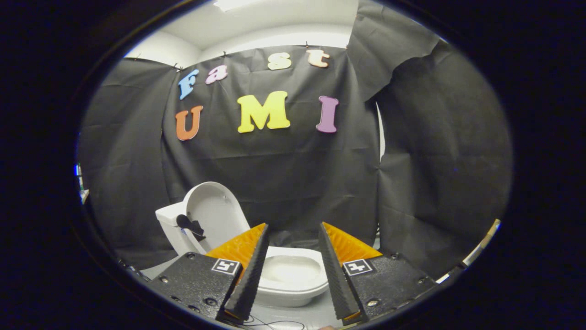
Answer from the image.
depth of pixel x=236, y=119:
62.8 cm.
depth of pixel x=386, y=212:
48.2 cm.
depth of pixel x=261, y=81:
61.4 cm.
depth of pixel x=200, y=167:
65.1 cm.
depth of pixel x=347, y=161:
61.9 cm.
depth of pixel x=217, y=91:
62.7 cm.
